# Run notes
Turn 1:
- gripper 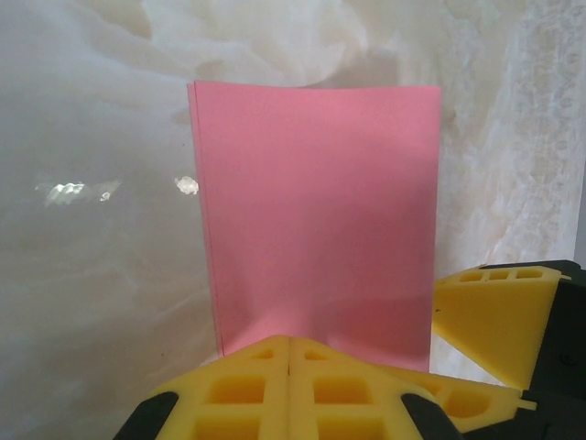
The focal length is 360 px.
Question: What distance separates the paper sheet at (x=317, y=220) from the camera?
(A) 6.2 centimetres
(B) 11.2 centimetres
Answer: (B)

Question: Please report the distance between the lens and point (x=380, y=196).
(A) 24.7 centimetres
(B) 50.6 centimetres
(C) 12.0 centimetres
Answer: (C)

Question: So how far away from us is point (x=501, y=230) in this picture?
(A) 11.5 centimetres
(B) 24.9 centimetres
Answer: (B)

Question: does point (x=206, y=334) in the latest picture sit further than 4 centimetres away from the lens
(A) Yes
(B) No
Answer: (A)

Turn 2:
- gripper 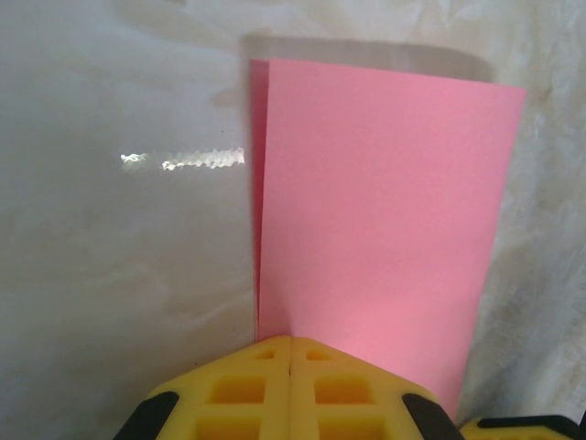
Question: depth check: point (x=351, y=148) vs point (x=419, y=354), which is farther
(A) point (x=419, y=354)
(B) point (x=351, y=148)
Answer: (A)

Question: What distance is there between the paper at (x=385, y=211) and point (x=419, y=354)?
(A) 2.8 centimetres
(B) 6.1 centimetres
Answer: (B)

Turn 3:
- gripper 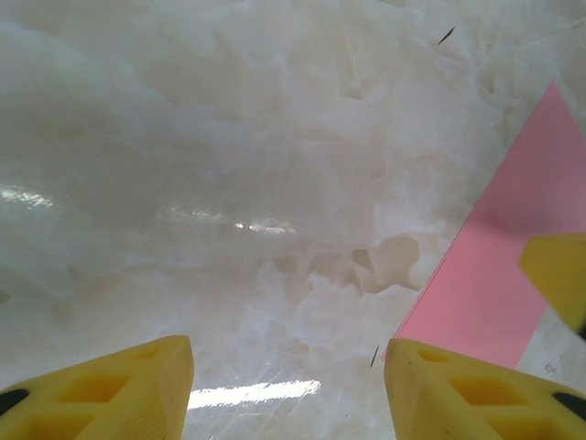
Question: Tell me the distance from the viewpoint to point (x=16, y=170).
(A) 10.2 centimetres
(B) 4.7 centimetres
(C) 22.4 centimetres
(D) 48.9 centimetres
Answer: (A)

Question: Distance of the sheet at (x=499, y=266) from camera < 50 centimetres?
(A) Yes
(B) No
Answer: (A)

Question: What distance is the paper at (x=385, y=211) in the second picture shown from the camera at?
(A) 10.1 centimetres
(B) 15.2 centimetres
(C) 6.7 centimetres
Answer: (A)

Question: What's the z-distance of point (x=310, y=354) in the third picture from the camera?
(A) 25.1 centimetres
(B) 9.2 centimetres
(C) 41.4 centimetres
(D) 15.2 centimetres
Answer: (D)

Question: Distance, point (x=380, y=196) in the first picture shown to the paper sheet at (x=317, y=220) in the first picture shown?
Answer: 2.5 centimetres

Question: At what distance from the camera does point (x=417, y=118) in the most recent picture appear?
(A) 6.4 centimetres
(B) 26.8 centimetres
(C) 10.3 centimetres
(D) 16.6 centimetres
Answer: (D)

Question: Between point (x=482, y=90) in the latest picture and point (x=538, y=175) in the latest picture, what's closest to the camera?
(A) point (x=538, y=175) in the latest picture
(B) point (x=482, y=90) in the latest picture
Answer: (B)

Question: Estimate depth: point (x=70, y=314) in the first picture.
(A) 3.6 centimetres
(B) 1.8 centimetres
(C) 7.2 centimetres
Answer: (C)

